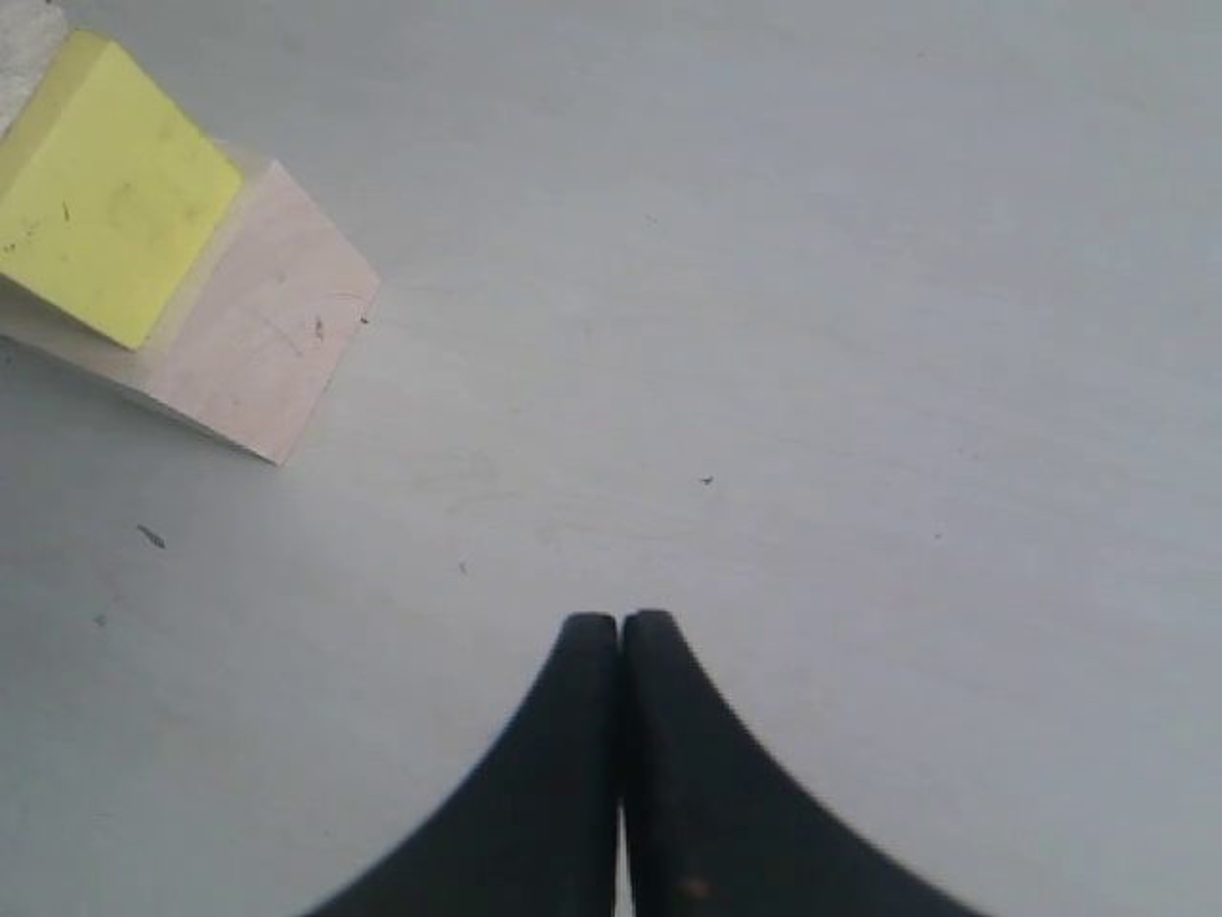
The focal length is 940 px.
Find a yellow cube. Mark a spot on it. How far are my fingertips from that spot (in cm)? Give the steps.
Where the fingertips would meet: at (619, 684), depth ≈ 12.0 cm
Yellow cube: at (117, 190), depth ≈ 24.1 cm
Forward = object depth - fingertip depth = 24.1 - 12.0 = 12.1 cm
Right of the fingertips ≈ -12.6 cm
Down from the fingertips ≈ -9.2 cm
Straight-line distance = √(forward² + right² + down²) = √(12.1² + (-12.6)² + (-9.2)²) = 19.7 cm
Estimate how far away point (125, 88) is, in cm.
23.3
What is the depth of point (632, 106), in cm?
35.9
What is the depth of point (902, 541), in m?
0.292
